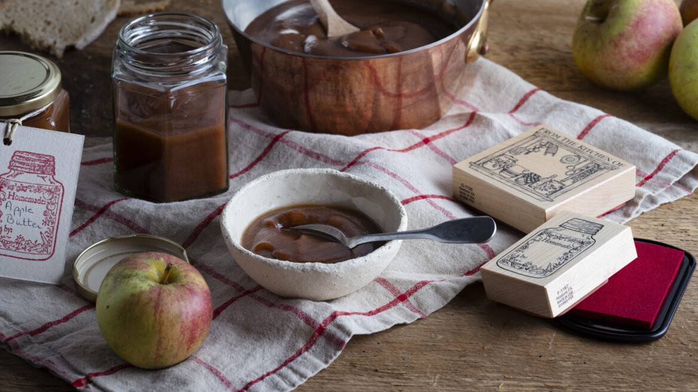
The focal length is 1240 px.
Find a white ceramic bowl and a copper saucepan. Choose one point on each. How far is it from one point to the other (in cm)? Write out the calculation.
White ceramic bowl: at (306, 193), depth ≈ 73.5 cm
Copper saucepan: at (398, 72), depth ≈ 80.4 cm
Difference across the image ≈ 9.4 cm
Depth difference = 80.4 - 73.5 = 6.9 cm
Straight-line distance = sqrt(difference across the image^2 + depth difference^2) = sqrt(9.4^2 + 6.9^2) = 11.7 cm
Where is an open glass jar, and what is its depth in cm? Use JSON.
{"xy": [170, 109], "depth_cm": 73.6}
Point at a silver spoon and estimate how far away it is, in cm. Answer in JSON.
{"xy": [434, 233], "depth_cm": 69.3}
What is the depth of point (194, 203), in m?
0.762
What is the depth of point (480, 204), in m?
0.768
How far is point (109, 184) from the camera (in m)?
0.794
